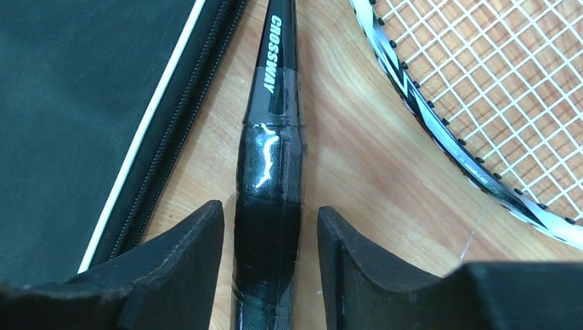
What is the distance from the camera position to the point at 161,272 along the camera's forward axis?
3.15 inches

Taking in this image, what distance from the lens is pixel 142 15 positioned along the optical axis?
5.38 inches

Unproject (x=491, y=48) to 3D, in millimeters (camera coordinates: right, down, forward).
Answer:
(76, -44, 139)

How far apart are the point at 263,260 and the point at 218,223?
25 mm

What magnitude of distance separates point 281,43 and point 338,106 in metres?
0.04

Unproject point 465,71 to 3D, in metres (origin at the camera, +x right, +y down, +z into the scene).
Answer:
(0.067, -0.036, 0.141)

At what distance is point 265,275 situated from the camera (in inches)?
5.13

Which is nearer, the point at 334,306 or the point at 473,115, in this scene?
the point at 334,306

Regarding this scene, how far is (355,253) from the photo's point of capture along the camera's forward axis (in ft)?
0.29

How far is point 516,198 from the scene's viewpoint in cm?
13.5

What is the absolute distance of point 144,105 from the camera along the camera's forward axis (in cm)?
13.7

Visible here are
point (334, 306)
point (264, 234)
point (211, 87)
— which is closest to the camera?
point (334, 306)

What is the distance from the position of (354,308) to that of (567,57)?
129mm

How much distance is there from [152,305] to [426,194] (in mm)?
111

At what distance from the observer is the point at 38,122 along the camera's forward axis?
14.1cm

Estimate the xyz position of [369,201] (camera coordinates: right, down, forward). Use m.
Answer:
(0.032, 0.015, 0.150)

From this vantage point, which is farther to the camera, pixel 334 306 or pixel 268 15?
pixel 268 15

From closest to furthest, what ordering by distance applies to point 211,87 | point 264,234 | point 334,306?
point 334,306 < point 264,234 < point 211,87

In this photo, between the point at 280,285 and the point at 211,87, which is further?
the point at 211,87

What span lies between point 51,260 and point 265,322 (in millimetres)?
89

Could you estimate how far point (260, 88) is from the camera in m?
0.13

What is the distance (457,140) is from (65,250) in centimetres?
15.8

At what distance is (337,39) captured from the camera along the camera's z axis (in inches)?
5.82
